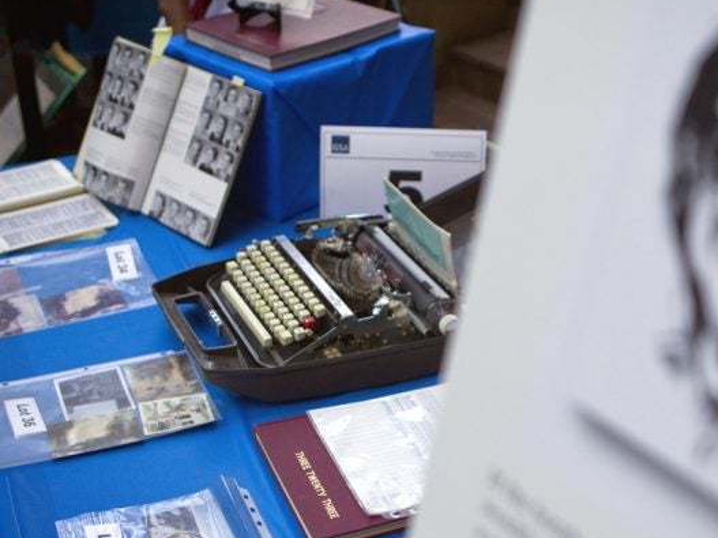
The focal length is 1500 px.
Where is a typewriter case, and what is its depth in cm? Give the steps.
Position in the image: (314, 372)
Opposite edges: (191, 353), (458, 296)
Span in the image = sqrt((458 - 191)^2 + (353 - 296)^2) = 273 px
True span: about 28.2 cm
Depth = focal length * true span / span in the image = 1500 * 28.2 / 273 = 154.9 cm
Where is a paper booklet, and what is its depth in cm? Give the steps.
Position in the image: (166, 139)
Opposite edges: (123, 38), (210, 243)
Span in the image = sqrt((210 - 123)^2 + (243 - 38)^2) = 223 px
True span: about 27.6 cm
Depth = focal length * true span / span in the image = 1500 * 27.6 / 223 = 185.7 cm
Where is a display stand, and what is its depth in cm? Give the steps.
Position in the image: (319, 104)
Opposite edges: (243, 161), (431, 55)
Span in the image = sqrt((431 - 243)^2 + (161 - 55)^2) = 216 px
True span: about 26.9 cm
Depth = focal length * true span / span in the image = 1500 * 26.9 / 216 = 186.8 cm
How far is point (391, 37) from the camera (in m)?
1.930
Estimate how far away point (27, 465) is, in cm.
144.0
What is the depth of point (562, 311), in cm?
93.3
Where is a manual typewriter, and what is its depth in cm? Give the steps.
Position in the image: (330, 301)
Opposite edges: (185, 345), (463, 258)
Span in the image = sqrt((463 - 185)^2 + (345 - 258)^2) = 291 px
True span: about 30.6 cm
Depth = focal length * true span / span in the image = 1500 * 30.6 / 291 = 157.7 cm
